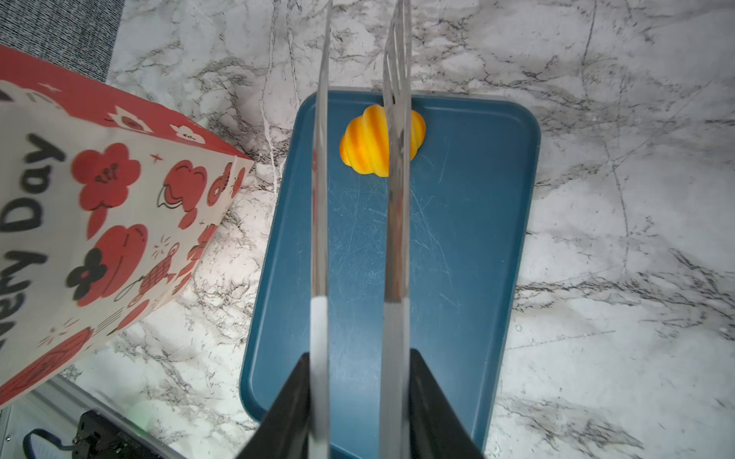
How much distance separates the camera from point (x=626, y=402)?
Approx. 221 millimetres

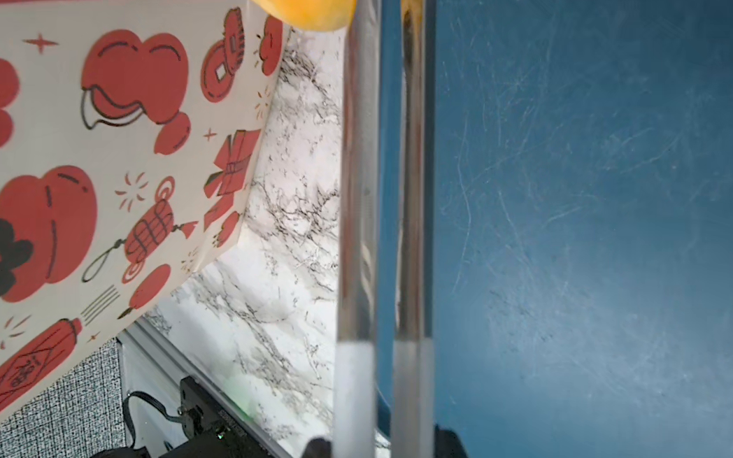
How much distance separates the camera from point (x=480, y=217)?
Approx. 237 millimetres

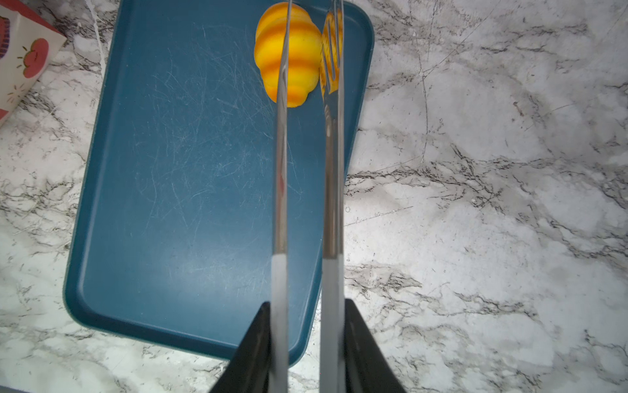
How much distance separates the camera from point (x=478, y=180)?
Approx. 255 millimetres

